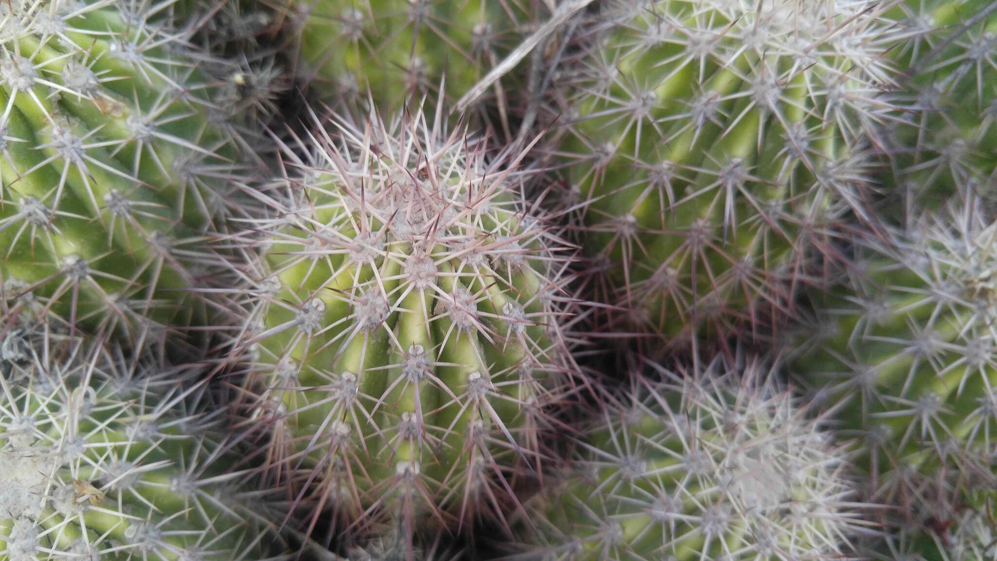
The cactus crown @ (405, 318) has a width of 0.062 metres.
